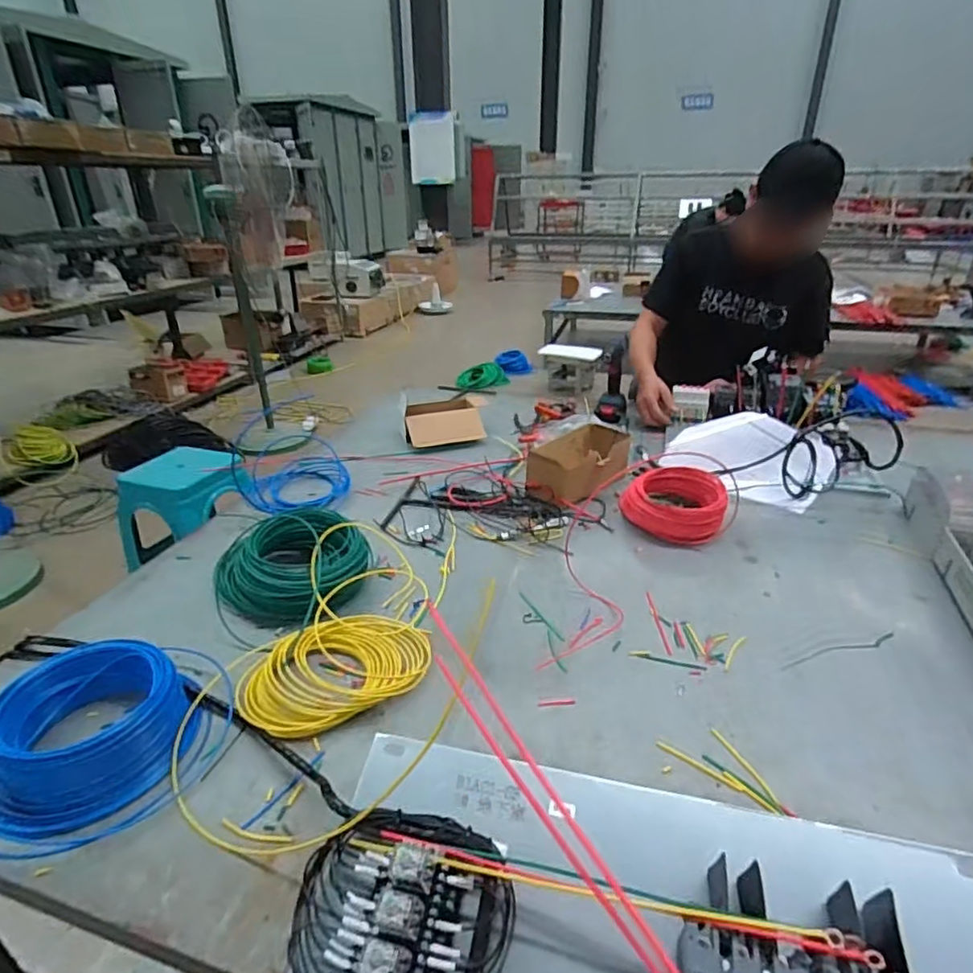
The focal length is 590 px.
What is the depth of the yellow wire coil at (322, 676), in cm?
72.5
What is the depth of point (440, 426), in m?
1.43
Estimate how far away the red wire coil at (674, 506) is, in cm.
105.9
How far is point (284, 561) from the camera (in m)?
0.83
